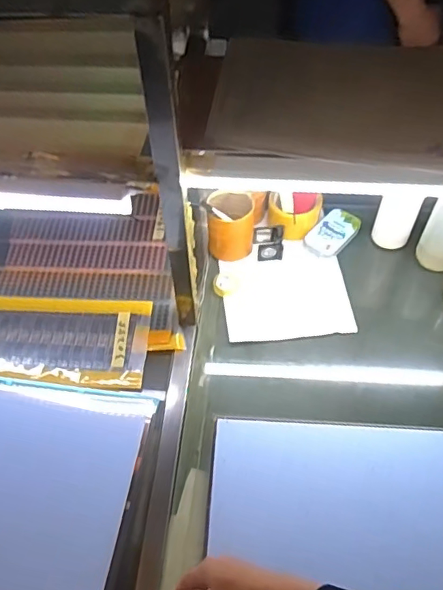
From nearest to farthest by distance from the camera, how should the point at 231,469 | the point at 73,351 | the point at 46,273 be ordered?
the point at 231,469 → the point at 73,351 → the point at 46,273

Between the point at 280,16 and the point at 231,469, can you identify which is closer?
the point at 231,469

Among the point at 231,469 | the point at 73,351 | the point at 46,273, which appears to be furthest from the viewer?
the point at 46,273

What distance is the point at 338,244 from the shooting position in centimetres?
93.0

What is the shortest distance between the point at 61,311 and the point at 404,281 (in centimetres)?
62.8

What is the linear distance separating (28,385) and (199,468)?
0.299 metres

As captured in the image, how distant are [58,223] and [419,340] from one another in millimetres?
690

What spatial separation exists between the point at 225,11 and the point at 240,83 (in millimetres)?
826

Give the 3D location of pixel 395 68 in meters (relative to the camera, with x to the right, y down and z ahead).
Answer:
(0.230, -0.289, 0.736)

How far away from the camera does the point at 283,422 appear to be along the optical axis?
0.745 meters

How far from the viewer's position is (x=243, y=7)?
1423mm

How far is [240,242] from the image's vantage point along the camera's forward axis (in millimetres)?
913

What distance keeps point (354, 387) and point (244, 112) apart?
1.393 ft

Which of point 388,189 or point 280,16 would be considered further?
point 280,16

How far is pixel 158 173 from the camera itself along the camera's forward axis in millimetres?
614

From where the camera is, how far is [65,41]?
0.677 metres

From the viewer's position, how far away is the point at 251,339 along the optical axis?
32.55 inches

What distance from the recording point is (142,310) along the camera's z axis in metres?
0.856

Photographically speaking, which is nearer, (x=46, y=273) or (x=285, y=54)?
(x=285, y=54)

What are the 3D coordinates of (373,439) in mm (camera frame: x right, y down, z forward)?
(227, 222, 737)

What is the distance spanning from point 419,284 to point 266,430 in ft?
1.413

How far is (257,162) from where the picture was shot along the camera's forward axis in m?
0.666

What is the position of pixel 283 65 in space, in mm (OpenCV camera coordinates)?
(81, -294, 731)
